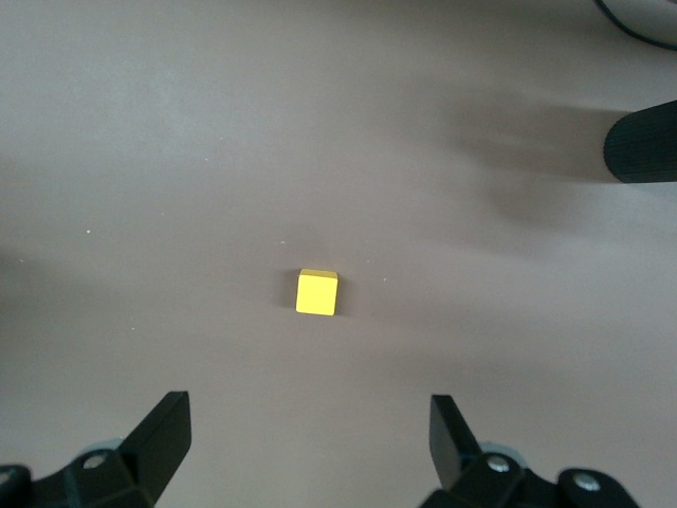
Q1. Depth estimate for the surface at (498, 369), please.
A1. Close to 24 in.

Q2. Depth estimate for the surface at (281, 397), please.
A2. Close to 24 in.

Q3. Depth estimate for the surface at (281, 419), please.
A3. Close to 24 in.

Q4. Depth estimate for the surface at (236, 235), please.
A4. Close to 22 in.

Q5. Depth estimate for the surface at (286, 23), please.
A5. Close to 21 in.

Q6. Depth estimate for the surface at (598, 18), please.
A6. Close to 21 in.

